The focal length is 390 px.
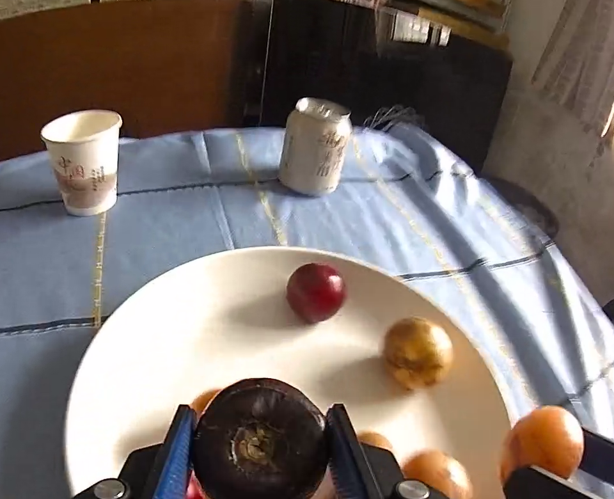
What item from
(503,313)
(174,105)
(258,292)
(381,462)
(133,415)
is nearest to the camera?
(381,462)

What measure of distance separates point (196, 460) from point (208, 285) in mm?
163

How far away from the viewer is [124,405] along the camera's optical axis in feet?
0.59

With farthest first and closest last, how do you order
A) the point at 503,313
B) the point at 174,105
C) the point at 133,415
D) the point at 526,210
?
the point at 526,210 > the point at 174,105 > the point at 503,313 > the point at 133,415

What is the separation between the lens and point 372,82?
3.839ft

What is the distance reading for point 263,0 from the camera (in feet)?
3.22

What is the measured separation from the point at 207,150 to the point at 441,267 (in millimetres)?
288

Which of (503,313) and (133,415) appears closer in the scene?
(133,415)

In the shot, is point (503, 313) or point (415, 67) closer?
point (503, 313)

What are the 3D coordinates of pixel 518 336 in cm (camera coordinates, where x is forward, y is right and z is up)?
(31.2, 19.2, -6.9)

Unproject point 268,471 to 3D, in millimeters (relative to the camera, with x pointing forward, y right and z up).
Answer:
(95, -10, -60)

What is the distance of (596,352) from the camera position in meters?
0.32

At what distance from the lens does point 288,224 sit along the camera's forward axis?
36.9cm

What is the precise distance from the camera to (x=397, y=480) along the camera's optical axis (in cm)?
7.9

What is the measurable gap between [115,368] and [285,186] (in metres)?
0.28

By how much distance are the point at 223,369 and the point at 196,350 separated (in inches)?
0.83

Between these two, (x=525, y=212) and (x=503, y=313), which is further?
(x=525, y=212)

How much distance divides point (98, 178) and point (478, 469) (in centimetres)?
36.7

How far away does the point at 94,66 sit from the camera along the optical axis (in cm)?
89.5

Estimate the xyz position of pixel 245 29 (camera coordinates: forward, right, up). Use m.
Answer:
(1.013, -0.156, 0.650)

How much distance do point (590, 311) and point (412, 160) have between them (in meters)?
0.31

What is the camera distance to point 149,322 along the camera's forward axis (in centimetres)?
21.6

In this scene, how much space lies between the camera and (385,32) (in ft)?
3.57
